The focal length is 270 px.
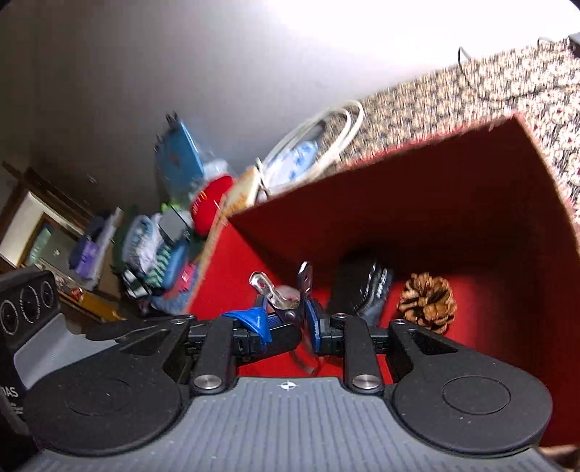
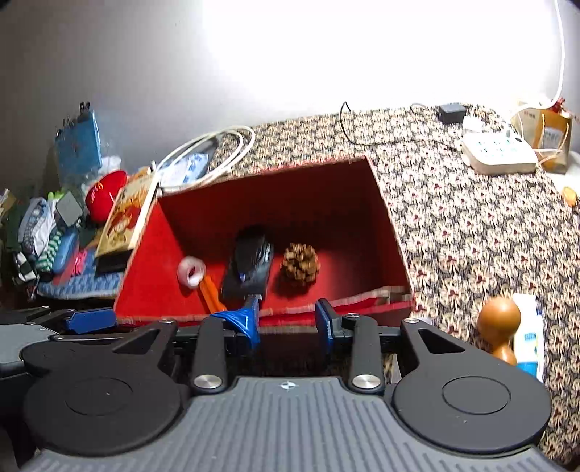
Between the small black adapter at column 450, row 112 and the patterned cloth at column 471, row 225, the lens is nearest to the patterned cloth.
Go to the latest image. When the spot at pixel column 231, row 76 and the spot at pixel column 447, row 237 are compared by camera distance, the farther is the spot at pixel column 231, row 76.
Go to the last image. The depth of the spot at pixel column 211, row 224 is 14.9 inches.
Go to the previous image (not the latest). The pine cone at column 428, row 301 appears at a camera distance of 7.1 inches.
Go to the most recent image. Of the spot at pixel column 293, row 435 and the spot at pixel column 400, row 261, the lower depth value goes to the spot at pixel column 293, row 435.
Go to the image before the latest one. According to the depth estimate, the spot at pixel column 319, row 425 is 1.7 inches from the camera.
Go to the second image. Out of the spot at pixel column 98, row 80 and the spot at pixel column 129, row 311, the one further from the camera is the spot at pixel column 98, row 80.
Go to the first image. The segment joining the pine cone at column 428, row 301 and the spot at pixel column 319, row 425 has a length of 6.7 inches.
